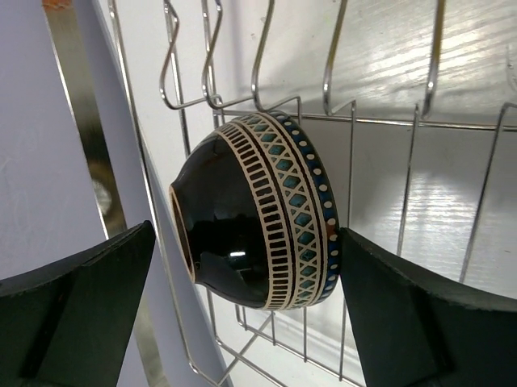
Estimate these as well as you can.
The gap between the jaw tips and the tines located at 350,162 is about 9.1 cm.
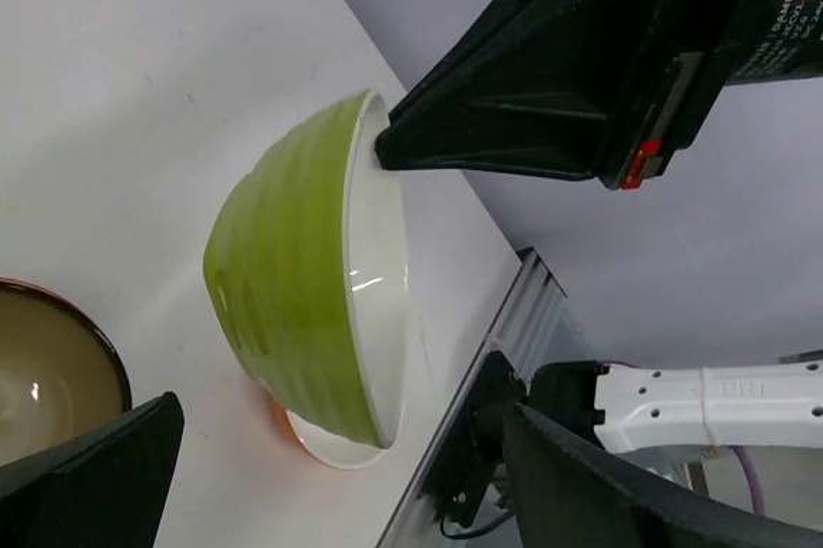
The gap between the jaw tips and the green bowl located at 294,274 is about 3.9 cm.
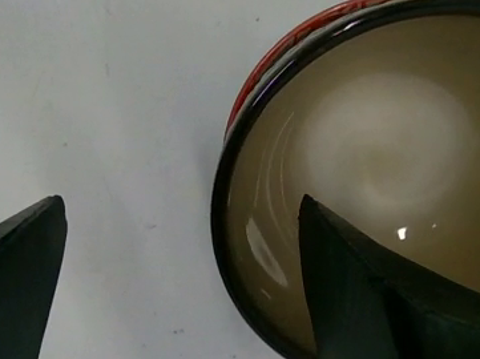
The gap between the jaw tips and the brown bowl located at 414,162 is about 9.6 cm.
